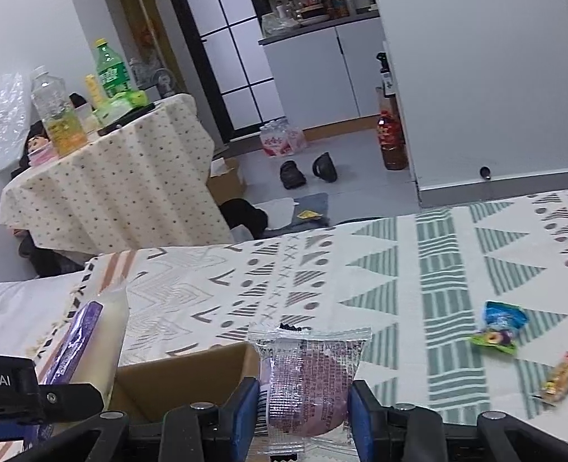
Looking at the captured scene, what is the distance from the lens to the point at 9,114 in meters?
1.511

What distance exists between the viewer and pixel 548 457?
0.200 feet

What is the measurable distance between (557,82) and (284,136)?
169.7cm

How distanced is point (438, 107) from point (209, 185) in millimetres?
1236

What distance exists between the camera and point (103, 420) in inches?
3.19

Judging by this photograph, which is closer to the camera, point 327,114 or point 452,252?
point 452,252

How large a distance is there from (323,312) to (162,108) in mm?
697

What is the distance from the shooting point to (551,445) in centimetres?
6.3

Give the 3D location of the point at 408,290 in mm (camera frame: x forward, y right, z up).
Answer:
(474, 147, -68)

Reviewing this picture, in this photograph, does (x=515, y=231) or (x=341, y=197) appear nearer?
(x=515, y=231)

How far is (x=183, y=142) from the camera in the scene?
1038mm

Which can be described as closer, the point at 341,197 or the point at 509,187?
the point at 509,187

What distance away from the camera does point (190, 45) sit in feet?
10.254

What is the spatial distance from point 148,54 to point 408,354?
3377mm

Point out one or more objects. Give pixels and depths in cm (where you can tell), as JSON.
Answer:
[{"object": "blue-green snack bag", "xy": [498, 328], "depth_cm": 34.1}, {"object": "orange candy bar", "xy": [560, 376], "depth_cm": 27.7}, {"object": "round table", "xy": [108, 182], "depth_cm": 87.6}, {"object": "bottle", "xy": [389, 142], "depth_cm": 189.3}, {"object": "small clear-wrapped purple round pastry", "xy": [304, 394]}, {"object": "purple pack", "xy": [80, 344], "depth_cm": 19.9}]

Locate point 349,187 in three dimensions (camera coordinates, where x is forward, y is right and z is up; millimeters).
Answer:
(1958, 306, 211)

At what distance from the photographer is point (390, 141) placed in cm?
188.7

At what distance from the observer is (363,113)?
2664 mm
